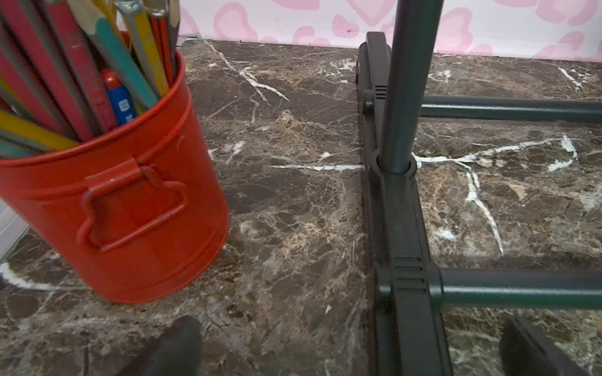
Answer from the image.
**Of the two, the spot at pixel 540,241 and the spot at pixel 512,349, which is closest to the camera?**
the spot at pixel 512,349

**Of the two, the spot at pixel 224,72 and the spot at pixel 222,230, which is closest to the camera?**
the spot at pixel 222,230

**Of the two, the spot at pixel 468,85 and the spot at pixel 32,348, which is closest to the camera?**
the spot at pixel 32,348

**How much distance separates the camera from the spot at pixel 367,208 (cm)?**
roughly 23.9 cm

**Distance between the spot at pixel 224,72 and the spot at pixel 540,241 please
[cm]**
roughly 34.3 cm

